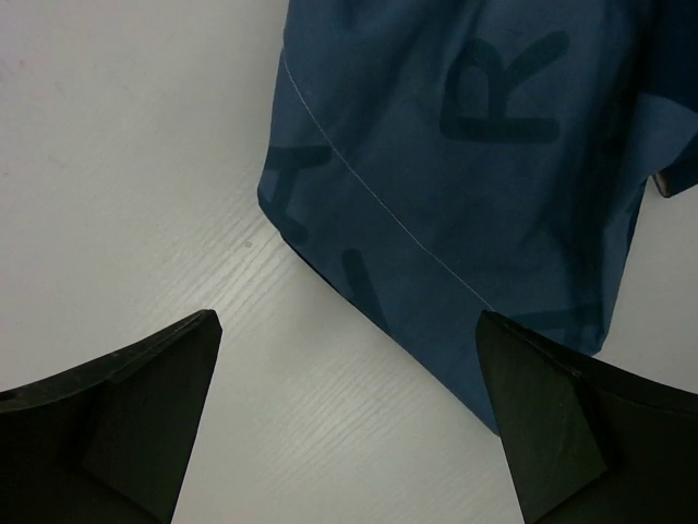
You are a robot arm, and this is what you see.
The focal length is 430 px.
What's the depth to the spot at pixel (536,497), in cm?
10.2 cm
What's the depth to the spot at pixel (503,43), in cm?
19.8 cm
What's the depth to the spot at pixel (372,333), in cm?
23.0 cm
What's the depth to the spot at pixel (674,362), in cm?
22.5 cm
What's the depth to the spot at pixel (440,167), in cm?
21.3 cm
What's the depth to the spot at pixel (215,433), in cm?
23.9 cm
